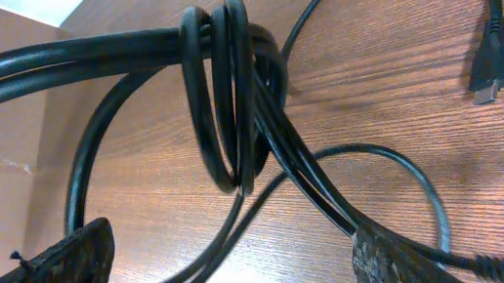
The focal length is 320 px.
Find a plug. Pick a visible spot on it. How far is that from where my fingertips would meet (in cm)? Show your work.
Where the fingertips would meet: pixel (234, 237), depth: about 9.5 cm
Plug: pixel (493, 61), depth: about 18.1 cm
Ahead = object depth - fingertip depth = 18.1 - 9.5 = 8.6 cm
Right of the fingertips: about 14.9 cm
Down from the fingertips: about -6.9 cm
Distance = sqrt(ahead^2 + right^2 + down^2) = sqrt(8.6^2 + 14.9^2 + (-6.9)^2) = 18.5 cm
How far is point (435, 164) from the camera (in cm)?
19.7
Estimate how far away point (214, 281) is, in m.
0.312
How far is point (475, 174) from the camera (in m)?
0.182
